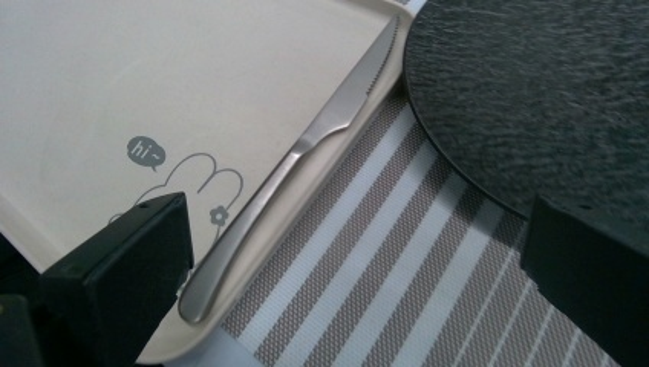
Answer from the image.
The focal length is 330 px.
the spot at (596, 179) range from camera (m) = 0.170
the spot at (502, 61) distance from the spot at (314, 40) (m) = 0.127
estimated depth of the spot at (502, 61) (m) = 0.207
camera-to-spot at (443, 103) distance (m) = 0.191
